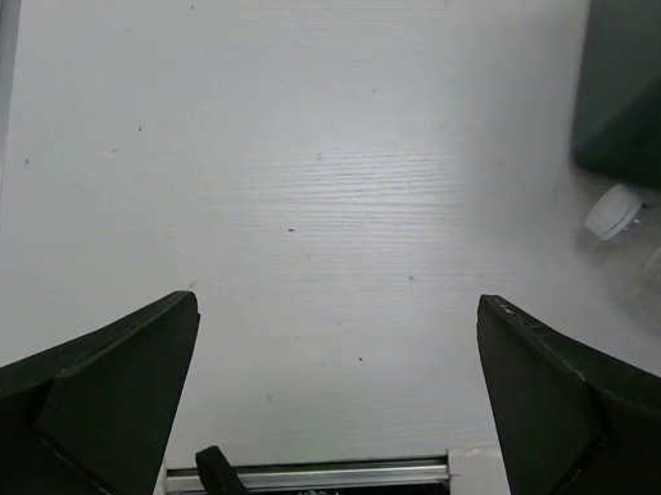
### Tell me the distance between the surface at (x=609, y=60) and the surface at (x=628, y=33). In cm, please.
2.8 centimetres

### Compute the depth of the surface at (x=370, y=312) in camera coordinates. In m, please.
0.390 metres

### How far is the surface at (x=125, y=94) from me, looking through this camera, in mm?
427 millimetres

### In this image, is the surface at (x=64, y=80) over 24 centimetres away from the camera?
yes

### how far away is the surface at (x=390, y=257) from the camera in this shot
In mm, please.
398 millimetres

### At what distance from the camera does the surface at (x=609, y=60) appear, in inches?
14.3 inches

